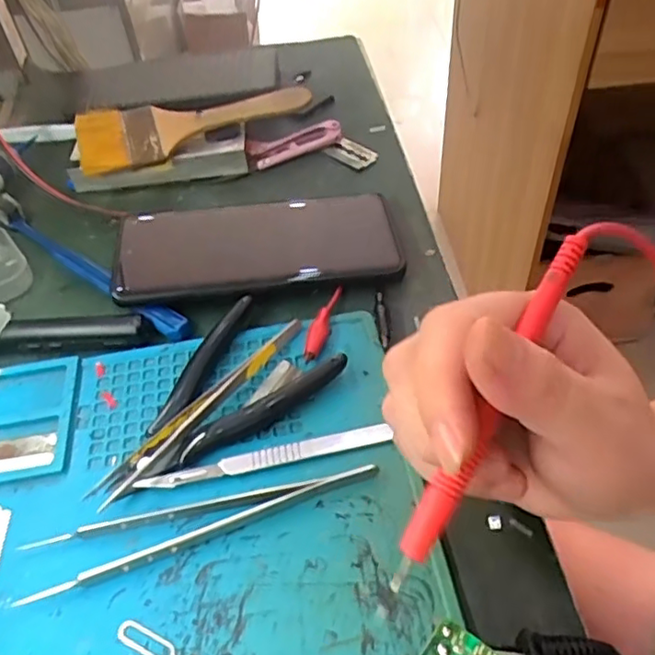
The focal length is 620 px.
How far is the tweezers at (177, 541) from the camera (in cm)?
26.3
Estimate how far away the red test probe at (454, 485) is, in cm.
18.3
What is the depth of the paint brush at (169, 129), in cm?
43.1
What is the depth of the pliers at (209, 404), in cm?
30.0
